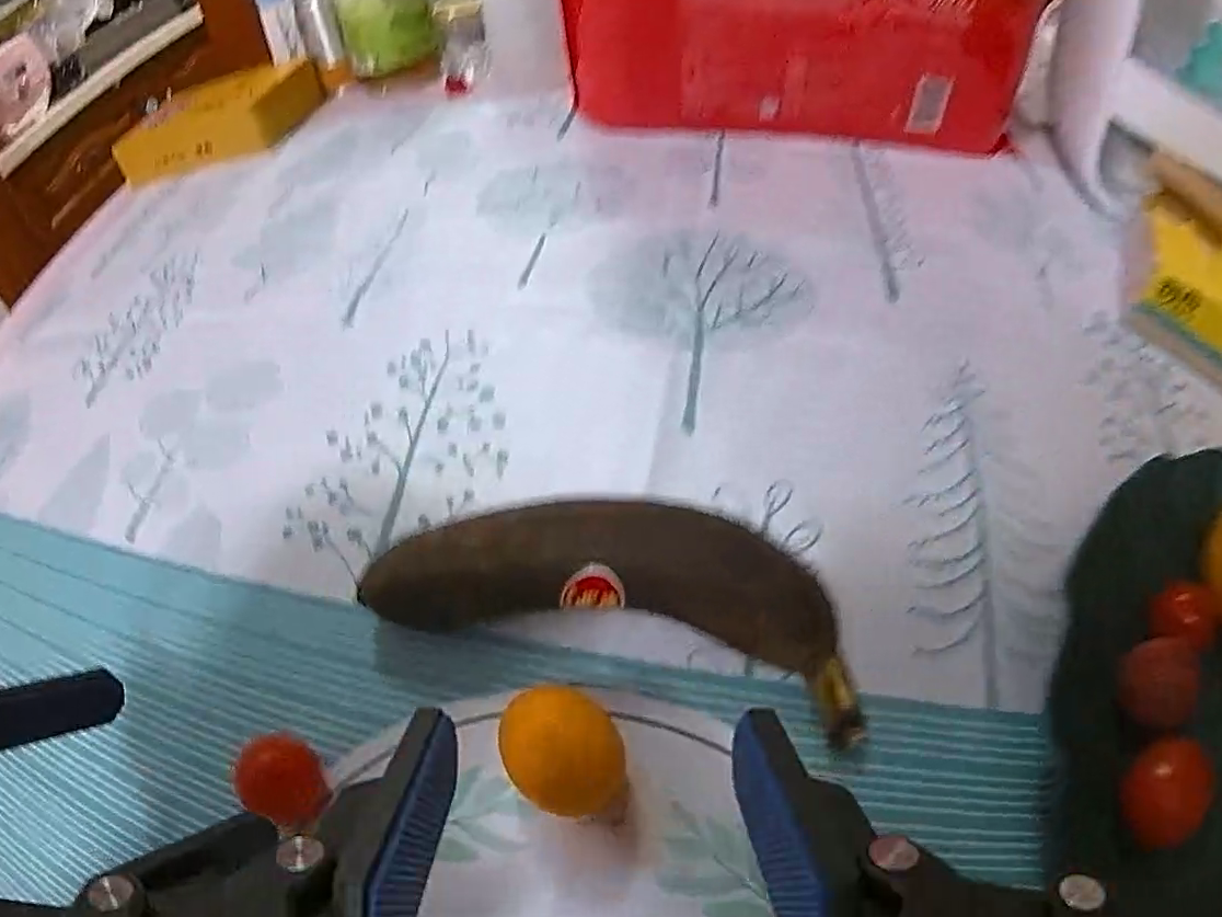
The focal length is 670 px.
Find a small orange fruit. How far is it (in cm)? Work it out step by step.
Position in the image: (563, 748)
Edges: (499, 754), (626, 754)
Span in the image = 626 - 499 = 127 px
True span ≈ 3.2 cm
Depth = focal length · true span / span in the image = 670 · 3.2 / 127 = 16.9 cm
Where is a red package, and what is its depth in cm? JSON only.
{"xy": [799, 26], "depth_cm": 26.4}
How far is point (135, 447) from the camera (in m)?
0.263
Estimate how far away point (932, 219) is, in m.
0.292
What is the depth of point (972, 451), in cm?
22.0
